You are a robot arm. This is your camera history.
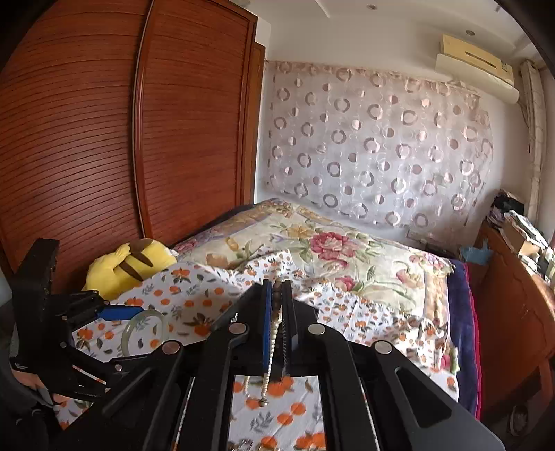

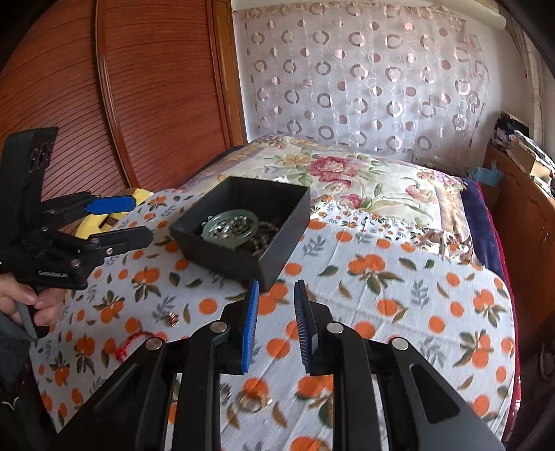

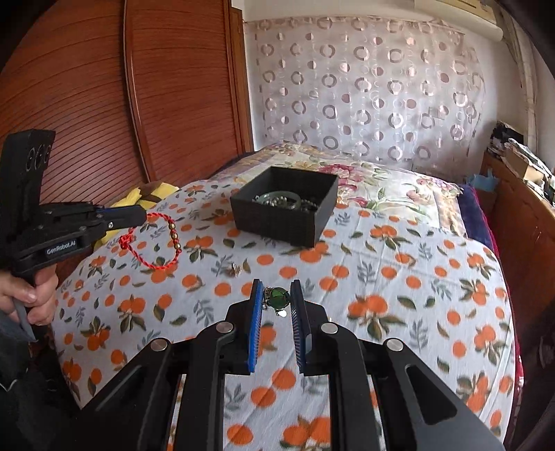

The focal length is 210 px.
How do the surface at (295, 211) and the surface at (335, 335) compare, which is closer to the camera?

the surface at (335, 335)

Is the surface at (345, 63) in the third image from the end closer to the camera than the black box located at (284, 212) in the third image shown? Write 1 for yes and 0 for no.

0

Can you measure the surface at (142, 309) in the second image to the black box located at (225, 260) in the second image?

4.9 in

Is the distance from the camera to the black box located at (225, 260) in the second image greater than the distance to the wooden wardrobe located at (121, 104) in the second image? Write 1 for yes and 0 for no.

0

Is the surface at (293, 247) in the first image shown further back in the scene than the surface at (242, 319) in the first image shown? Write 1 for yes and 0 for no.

1

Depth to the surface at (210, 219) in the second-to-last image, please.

11.2 in

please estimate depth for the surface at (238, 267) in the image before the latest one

8.0 in

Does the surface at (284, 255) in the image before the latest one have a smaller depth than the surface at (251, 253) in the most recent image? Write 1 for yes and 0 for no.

1

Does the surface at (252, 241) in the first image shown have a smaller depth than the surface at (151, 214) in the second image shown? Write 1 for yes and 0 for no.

0

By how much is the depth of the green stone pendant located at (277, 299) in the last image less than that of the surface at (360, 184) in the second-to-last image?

30.6 in

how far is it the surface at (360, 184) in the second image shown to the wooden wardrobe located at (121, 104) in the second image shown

43.6 in

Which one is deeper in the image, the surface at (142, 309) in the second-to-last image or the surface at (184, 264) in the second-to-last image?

the surface at (184, 264) in the second-to-last image

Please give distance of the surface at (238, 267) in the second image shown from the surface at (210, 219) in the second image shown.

4.4 in

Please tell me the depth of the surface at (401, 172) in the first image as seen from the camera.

64.3 in

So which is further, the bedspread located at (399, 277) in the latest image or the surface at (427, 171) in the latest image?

the surface at (427, 171) in the latest image

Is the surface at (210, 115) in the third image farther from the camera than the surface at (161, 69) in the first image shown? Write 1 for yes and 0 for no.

1

